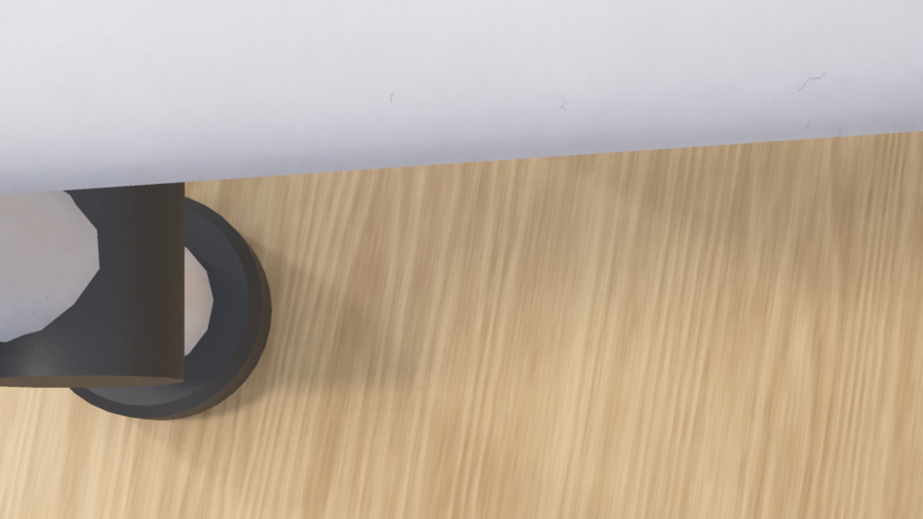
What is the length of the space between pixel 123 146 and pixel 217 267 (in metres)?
0.28

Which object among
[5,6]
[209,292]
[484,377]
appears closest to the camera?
[5,6]

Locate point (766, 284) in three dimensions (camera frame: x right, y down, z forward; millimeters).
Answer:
(109, 9, 566)

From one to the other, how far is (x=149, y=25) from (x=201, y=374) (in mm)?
294

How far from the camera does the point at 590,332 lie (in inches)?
22.21

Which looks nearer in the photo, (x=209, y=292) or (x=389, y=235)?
(x=209, y=292)

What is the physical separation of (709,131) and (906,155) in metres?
0.32

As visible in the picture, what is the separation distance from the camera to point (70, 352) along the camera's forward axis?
40.4 cm

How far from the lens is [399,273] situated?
0.57 m

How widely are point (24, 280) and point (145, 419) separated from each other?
0.18 meters

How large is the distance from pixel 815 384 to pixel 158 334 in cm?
25.2

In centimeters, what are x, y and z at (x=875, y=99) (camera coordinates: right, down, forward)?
(7.3, -2.8, 27.9)

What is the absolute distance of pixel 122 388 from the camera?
527 millimetres

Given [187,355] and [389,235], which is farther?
[389,235]

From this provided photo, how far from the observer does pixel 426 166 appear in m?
0.57

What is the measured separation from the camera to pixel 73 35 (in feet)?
0.80

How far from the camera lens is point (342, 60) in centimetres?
25.3

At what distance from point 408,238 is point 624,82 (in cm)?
30.8

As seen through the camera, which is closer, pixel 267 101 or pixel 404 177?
pixel 267 101

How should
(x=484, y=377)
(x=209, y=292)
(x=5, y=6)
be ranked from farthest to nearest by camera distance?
(x=484, y=377), (x=209, y=292), (x=5, y=6)

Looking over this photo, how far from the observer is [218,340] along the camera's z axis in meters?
0.53

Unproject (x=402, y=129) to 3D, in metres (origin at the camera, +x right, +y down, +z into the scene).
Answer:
(-0.010, -0.021, 0.261)

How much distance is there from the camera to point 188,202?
537 millimetres
